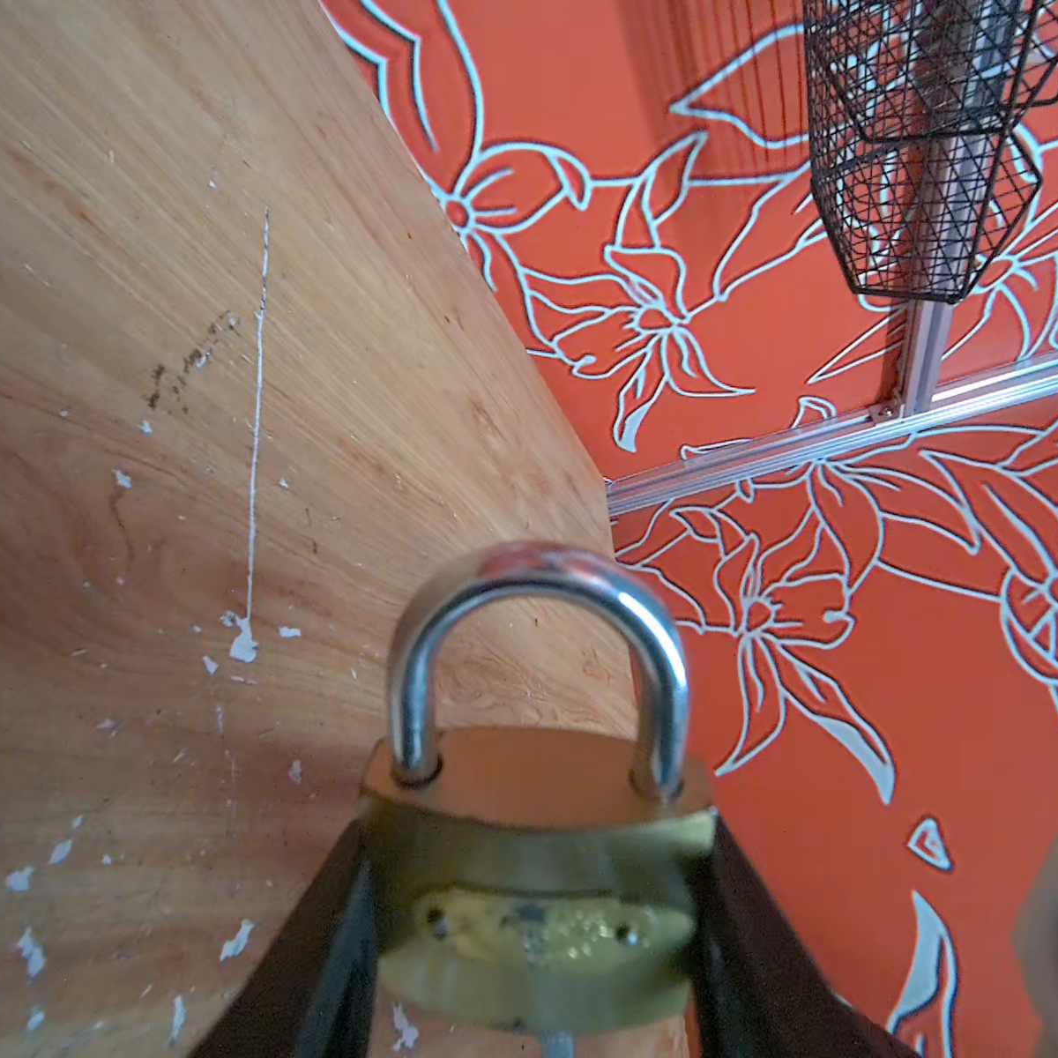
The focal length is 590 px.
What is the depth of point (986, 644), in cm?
62.8
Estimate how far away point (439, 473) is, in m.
0.351
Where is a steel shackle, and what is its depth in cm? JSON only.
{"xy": [510, 570], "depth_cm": 6.8}
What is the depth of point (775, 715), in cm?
68.2
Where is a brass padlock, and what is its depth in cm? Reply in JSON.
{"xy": [540, 835], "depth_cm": 7.1}
